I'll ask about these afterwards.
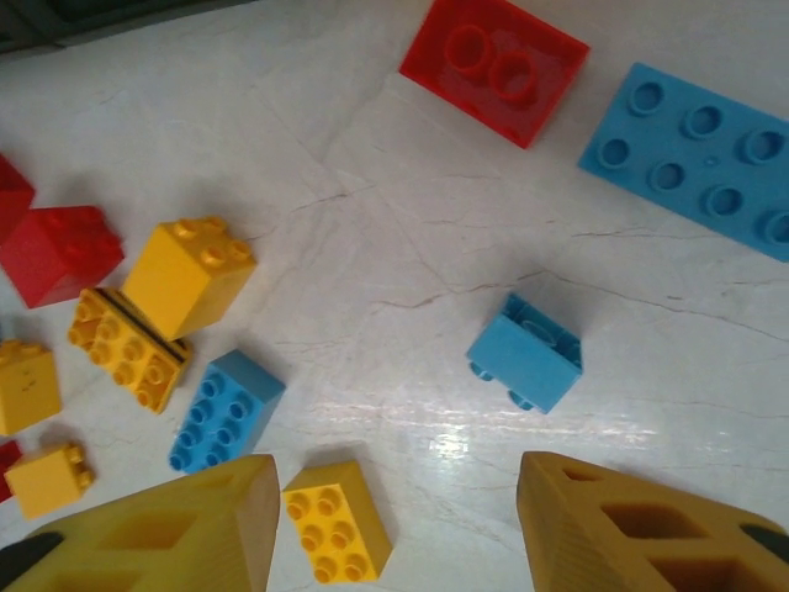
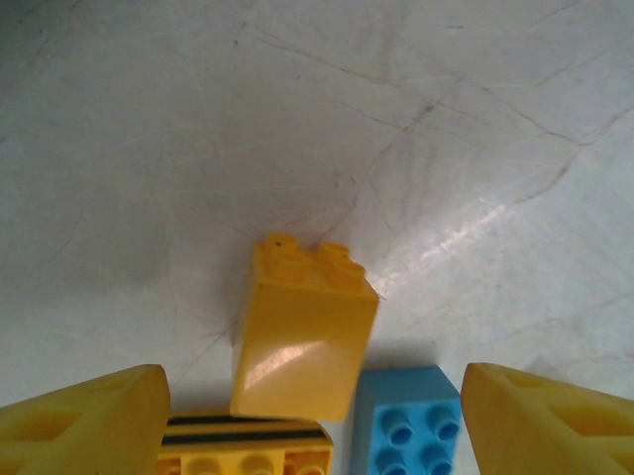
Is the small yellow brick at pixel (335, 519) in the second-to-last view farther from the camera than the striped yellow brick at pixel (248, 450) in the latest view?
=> yes
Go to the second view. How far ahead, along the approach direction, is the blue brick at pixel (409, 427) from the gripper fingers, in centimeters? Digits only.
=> 1.5
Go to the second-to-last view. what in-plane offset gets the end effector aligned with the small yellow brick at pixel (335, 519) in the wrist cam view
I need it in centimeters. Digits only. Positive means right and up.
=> -2.5, -10.5
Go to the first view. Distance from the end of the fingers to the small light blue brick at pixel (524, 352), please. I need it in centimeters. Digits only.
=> 7.2
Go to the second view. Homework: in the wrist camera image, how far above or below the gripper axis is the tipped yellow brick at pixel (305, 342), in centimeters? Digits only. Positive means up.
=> 0.6
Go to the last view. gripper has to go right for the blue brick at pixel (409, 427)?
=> yes
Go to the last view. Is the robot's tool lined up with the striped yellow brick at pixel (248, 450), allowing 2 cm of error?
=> no
